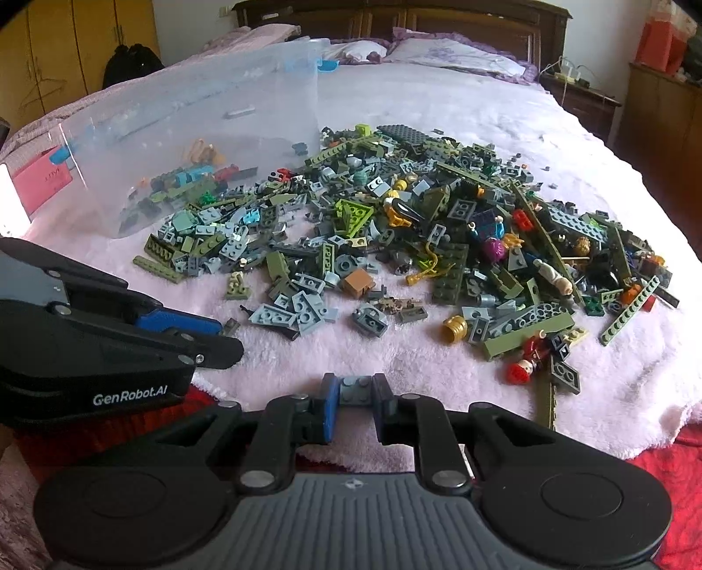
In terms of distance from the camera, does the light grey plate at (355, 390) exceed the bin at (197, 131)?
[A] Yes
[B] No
B
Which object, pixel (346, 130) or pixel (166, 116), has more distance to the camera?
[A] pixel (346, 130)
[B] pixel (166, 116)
A
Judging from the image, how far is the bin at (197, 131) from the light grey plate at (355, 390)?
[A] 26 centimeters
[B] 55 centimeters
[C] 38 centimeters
A
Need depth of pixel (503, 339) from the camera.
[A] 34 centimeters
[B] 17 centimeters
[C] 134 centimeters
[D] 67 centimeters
B
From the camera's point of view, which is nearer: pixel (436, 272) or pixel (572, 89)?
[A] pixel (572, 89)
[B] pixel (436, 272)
B
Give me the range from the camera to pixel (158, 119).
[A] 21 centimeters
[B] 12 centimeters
A
